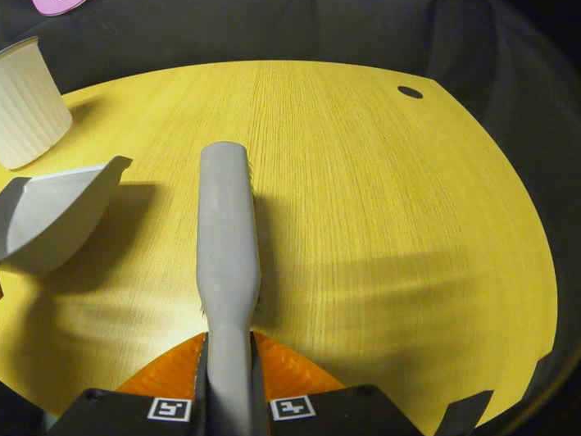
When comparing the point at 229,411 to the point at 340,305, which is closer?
the point at 229,411

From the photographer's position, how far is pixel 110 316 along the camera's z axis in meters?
0.143

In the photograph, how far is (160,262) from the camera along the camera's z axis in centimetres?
17.3

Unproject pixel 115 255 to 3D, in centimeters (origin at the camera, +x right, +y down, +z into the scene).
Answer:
(-13.8, 3.4, 17.2)

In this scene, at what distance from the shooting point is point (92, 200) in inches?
5.35

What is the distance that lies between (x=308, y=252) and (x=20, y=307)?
267 mm

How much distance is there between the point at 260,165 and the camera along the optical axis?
23.8 centimetres

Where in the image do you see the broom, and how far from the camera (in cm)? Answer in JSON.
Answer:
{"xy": [227, 252], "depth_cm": 11.1}

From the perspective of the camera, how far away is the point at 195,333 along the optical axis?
0.145 m

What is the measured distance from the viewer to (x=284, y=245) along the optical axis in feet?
0.626

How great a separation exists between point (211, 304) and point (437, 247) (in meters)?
0.190

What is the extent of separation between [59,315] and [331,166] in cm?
28.5

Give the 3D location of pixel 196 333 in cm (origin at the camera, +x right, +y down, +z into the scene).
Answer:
(-5.7, 8.5, 14.5)

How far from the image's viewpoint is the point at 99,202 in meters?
0.143

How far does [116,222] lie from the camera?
0.190 m

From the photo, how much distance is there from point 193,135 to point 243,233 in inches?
7.81

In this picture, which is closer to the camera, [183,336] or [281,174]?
[183,336]
